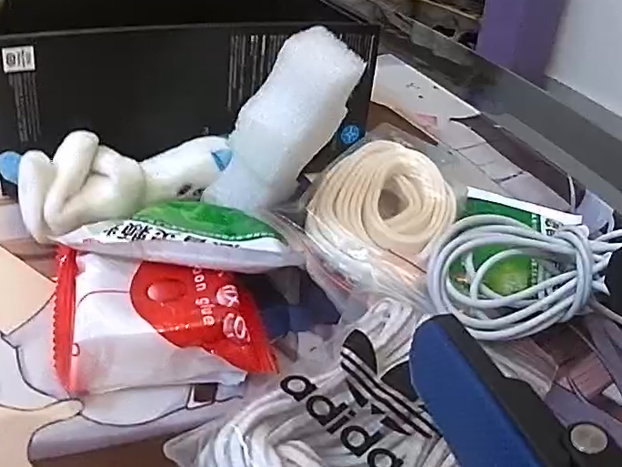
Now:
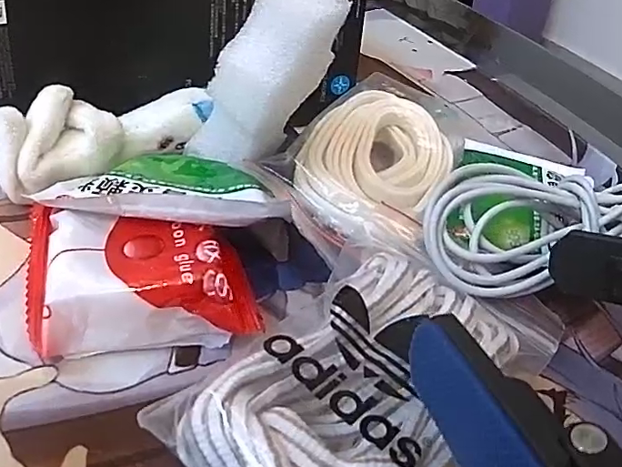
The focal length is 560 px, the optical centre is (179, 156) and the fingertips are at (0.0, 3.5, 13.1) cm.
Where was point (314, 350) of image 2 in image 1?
[326, 389]
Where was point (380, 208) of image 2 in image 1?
[386, 255]
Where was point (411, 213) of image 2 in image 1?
[416, 260]
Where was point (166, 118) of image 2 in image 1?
[186, 166]
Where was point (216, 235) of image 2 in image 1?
[235, 280]
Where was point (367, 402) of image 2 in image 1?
[374, 437]
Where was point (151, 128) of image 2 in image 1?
[171, 175]
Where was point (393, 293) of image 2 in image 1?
[398, 337]
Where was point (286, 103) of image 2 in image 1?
[302, 156]
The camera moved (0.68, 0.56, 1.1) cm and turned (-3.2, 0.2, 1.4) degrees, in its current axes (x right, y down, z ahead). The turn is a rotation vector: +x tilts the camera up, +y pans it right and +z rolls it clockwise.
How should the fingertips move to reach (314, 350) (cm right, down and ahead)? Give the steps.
Same point in image 1: (326, 389)
Lens distortion: too large to triangulate
Depth by eye ≈ 12.3 cm
Right of the camera ≈ 3.2 cm
Down from the camera ≈ 4.6 cm
From the fingertips = (right, down, depth) − fingertips = (3.2, 4.6, 12.3) − (0.0, 3.5, 13.1) = (3.2, 1.1, -0.8) cm
Is that point where the fingertips would close? maybe
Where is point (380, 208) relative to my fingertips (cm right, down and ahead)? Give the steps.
Same point in image 1: (386, 255)
Lens distortion: too large to triangulate
Depth by eye ≈ 18.3 cm
Right of the camera ≈ 6.9 cm
Down from the camera ≈ 1.8 cm
From the fingertips = (right, down, depth) − fingertips = (6.9, 1.8, 18.3) − (0.0, 3.5, 13.1) = (6.9, -1.7, 5.2) cm
Is that point where the fingertips would close? no
